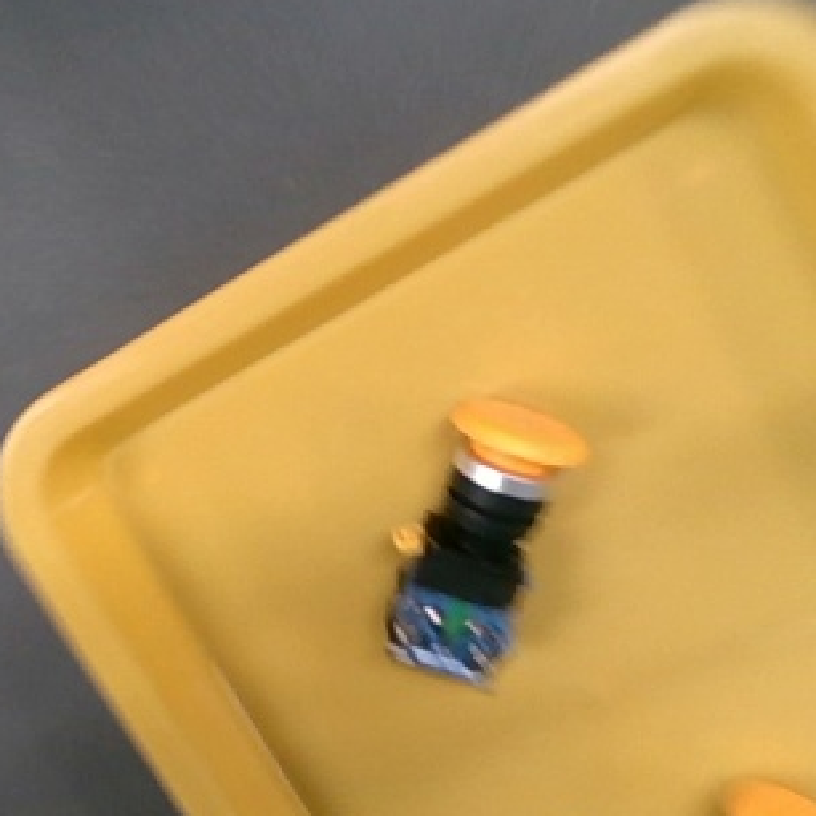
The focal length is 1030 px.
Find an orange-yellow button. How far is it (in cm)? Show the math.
Pixel: (524, 442)
Endpoints: (454, 418), (582, 461)
Size in pixels = √((582 − 454)² + (461 − 418)²) = 135 px
Physical size ≈ 3.7 cm
Distance = focal length × physical size / size in pixels = 1030 × 3.7 / 135 = 28.2 cm
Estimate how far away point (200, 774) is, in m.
0.329
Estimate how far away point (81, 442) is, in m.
0.315
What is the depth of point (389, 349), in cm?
31.0
